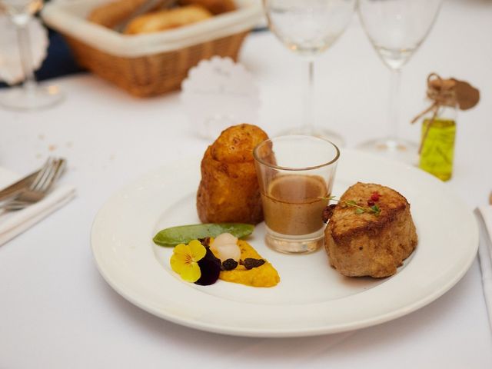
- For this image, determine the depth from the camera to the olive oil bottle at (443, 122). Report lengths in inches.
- The depth is 31.9 in.
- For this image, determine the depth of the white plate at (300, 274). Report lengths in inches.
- The depth is 26.7 in.
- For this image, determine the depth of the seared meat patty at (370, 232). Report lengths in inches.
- The depth is 25.4 in.
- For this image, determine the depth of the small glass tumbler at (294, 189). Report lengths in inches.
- The depth is 27.4 in.
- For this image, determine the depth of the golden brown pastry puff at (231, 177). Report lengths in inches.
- The depth is 28.7 in.
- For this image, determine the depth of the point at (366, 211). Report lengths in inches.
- The depth is 26.1 in.
